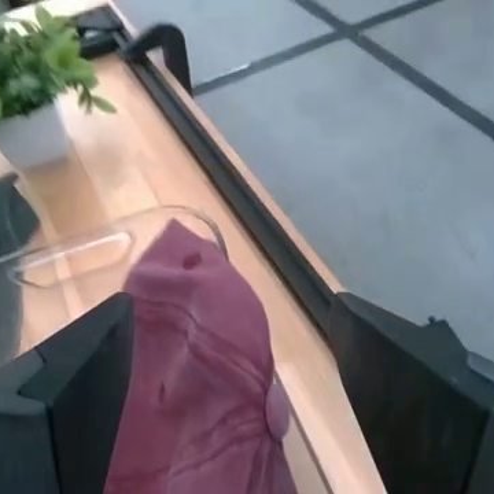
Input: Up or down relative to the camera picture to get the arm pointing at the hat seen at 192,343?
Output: Down.
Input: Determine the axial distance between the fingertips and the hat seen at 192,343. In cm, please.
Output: About 5.0 cm.
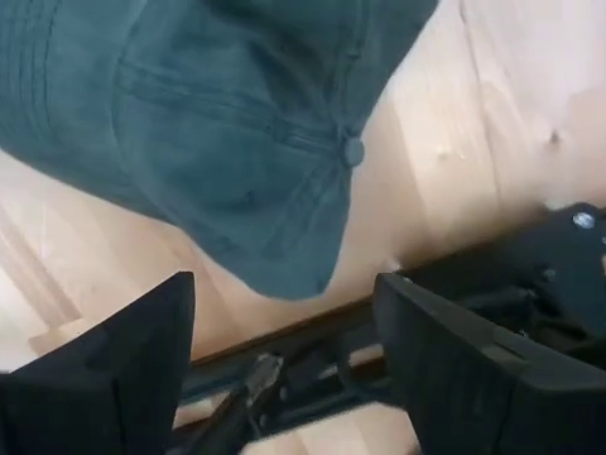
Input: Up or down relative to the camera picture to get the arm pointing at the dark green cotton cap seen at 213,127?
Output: Up.
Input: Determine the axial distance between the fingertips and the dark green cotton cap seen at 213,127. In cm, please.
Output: About 8.3 cm.
